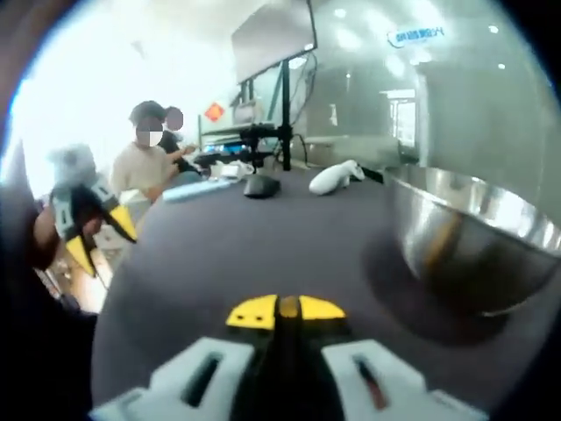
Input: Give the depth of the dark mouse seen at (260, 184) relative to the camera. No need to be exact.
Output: 35 cm
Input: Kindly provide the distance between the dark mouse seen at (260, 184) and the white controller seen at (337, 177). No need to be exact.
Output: 16 cm
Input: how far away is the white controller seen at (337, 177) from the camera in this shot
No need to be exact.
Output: 38 cm
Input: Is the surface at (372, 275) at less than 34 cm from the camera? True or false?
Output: true
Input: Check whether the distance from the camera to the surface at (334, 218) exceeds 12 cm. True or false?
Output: true
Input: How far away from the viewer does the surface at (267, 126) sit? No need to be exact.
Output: 64 cm
